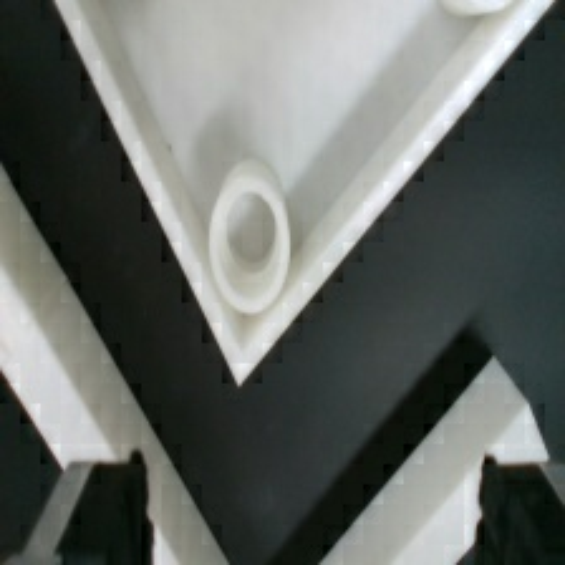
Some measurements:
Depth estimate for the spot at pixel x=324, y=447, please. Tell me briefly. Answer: The spot at pixel x=324, y=447 has a depth from the camera of 21.0 cm.
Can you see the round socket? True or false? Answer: true
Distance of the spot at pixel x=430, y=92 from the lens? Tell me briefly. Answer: The distance from the camera to the spot at pixel x=430, y=92 is 17.5 cm.
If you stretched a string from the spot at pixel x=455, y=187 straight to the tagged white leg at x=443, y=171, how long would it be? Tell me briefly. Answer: I can't spot any tagged white leg.
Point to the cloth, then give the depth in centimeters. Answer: The camera can't see the cloth from here.
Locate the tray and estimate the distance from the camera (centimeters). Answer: x=379, y=102, 18.0 cm
